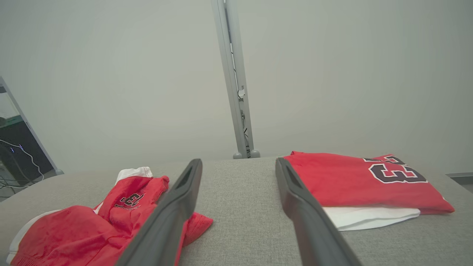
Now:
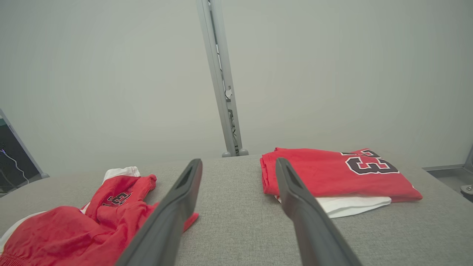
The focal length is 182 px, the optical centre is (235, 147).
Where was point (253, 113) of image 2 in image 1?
[266, 114]
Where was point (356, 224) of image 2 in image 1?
[383, 237]
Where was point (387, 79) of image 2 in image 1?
[409, 80]
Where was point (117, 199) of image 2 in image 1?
[130, 200]
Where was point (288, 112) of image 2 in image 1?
[302, 113]
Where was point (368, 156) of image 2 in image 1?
[392, 163]
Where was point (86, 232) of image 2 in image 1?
[100, 233]
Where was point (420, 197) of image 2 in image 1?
[452, 210]
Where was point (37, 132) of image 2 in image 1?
[53, 129]
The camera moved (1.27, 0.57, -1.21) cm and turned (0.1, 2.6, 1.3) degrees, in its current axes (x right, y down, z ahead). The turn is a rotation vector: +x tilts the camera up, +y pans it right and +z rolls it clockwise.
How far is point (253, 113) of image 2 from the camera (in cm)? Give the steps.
In image 1: (266, 114)
Lens distortion: small
Without the rotation = (266, 114) rotated by (-0.1, -2.6, -1.3) degrees = (257, 114)
Shift in x = 257 - 253 = 4 px, too small to triangulate
Estimated depth ~ 70.4 cm
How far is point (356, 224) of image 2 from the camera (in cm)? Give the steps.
In image 1: (383, 237)
Lens distortion: too large to triangulate
Estimated depth ~ 22.6 cm
